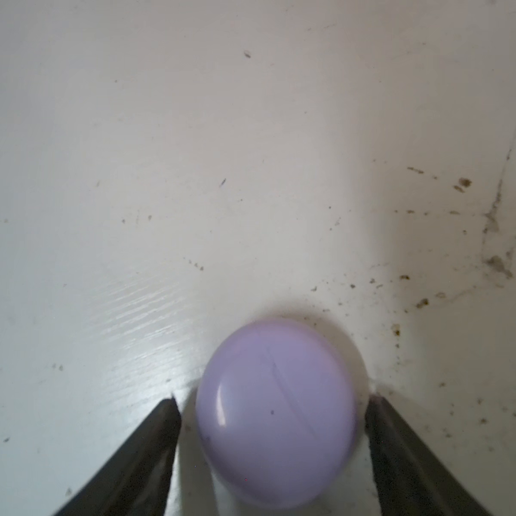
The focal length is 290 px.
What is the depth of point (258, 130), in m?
0.129
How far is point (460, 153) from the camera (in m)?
0.121
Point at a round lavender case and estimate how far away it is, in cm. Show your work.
Pixel: (274, 398)
Opposite edges: (199, 430), (355, 397)
Size in pixels = √((355 - 199)² + (430 - 397)²) = 159 px
Physical size ≈ 4.8 cm
Distance = focal length × physical size / size in pixels = 290 × 4.8 / 159 = 8.8 cm
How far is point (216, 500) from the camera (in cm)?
9.5
